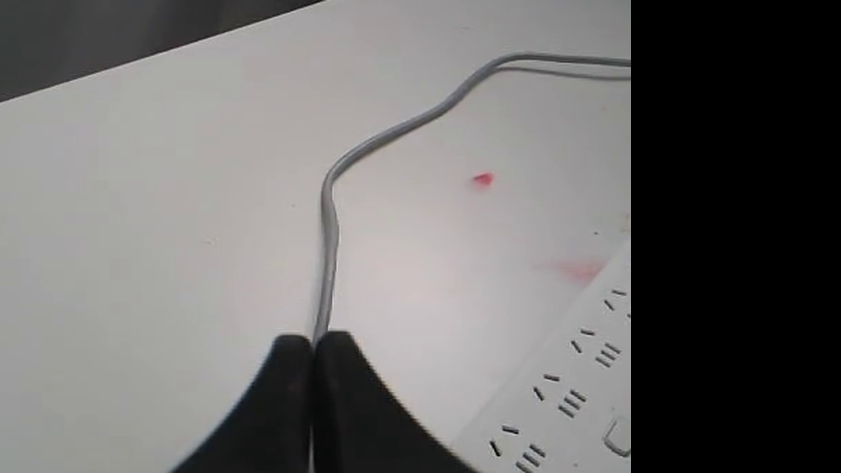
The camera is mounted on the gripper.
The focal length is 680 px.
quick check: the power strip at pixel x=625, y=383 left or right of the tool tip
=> Horizontally, the power strip at pixel x=625, y=383 is offset from the gripper to the right.
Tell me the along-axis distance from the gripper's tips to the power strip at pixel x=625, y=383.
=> Moving straight along its axis, the tool tip reaches the level of the power strip at pixel x=625, y=383 after 18.7 cm.
